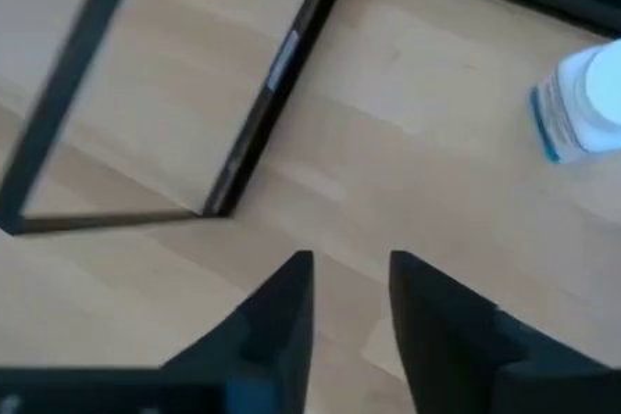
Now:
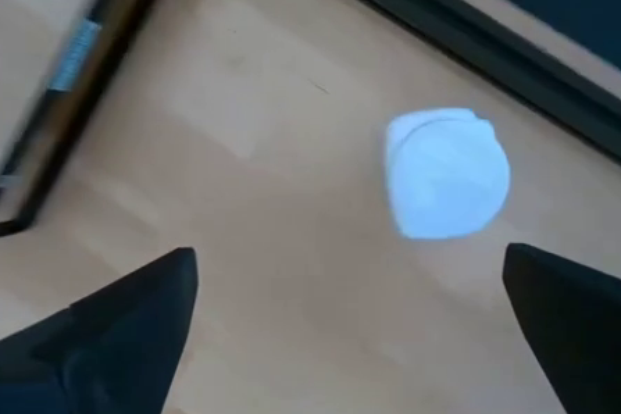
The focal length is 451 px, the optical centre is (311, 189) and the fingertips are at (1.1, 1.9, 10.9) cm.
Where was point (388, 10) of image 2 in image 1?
out of view
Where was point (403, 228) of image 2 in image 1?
[582, 140]
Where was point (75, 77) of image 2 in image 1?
[276, 80]
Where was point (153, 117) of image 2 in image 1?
[331, 111]
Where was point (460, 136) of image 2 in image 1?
out of view
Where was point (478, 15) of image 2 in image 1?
out of view
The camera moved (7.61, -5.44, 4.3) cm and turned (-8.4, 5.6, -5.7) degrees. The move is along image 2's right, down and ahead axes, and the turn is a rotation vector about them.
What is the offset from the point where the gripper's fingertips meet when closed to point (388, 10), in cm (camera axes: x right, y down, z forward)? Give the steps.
In image 1: out of view, so can't triangulate
Estimated depth ≈ 21.0 cm
Right of the camera = (x − centre x) × depth / focal length = (388 − 311) × 21.0 / 451 = 3.6 cm
Down from the camera = (y − centre y) × depth / focal length = (10 − 189) × 21.0 / 451 = -8.3 cm
Offset = (right, down, depth) − fingertips = (3.6, -8.3, 21.0) − (1.1, 1.9, 10.9) = (2.5, -10.2, 10.1) cm
Between the fingers? no
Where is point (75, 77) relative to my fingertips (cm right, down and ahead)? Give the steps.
In image 1: (276, 80)
Lens distortion: small
Corrected for the turn = (276, 80) rotated by (8.4, -5.6, 5.7) degrees = (243, 0)
Parallax in x = 243 − 75 = 168 px
Pixels from centre = 243 − 311 = -68 px
Depth = (focal length × move right − pixels from centre × move ahead) / parallax = (451 × 7.61 − (-68) × 4.3) / 168 = (3432.11 − (-292.4)) / 168 = 3724.51 / 168 = 22.2 cm
Right of the camera ≈ -11.8 cm
Down from the camera ≈ -5.6 cm
Offset = (right, down, depth) − fingertips = (-11.8, -5.6, 22.2) − (1.1, 1.9, 10.9) = (-12.9, -7.5, 11.3) cm
Between the fingers? no
